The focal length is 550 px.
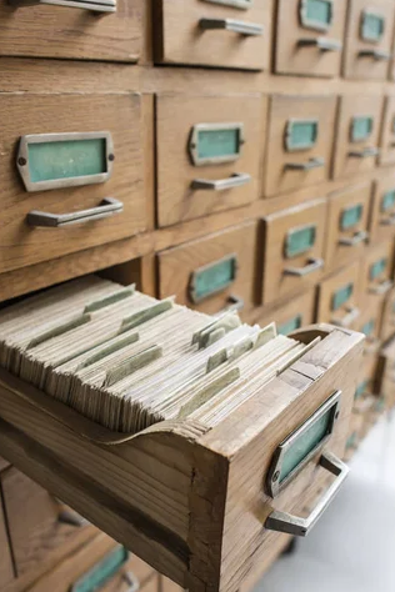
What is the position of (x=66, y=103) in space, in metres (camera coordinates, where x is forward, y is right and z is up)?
(0.58, -0.14, 0.20)

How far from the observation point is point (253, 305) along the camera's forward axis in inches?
40.5

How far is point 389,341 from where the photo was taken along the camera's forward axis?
180 centimetres

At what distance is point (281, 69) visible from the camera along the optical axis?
93 centimetres

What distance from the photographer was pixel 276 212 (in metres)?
1.03

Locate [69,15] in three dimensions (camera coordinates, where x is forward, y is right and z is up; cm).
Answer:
(56, -13, 28)

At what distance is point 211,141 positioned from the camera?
2.66 feet

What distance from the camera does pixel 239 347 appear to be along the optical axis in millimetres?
504

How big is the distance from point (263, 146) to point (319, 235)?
32 centimetres

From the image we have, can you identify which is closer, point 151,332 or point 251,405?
point 251,405

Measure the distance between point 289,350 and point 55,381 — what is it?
8.5 inches

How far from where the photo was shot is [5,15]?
1.64ft

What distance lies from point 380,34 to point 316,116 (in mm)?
349

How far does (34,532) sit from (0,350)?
28 centimetres

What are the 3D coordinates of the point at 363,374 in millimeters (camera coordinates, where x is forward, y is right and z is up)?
(1614, 484, -229)

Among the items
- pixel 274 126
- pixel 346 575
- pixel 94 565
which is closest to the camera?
pixel 94 565

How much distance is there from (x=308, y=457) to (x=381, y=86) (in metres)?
1.16

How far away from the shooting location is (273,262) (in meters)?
1.03

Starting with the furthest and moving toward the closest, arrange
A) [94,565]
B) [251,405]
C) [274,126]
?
1. [274,126]
2. [94,565]
3. [251,405]

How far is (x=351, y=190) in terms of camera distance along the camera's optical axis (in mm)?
1305

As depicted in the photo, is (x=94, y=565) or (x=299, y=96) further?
(x=299, y=96)

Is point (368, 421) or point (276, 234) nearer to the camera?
point (276, 234)

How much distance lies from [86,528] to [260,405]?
0.51m
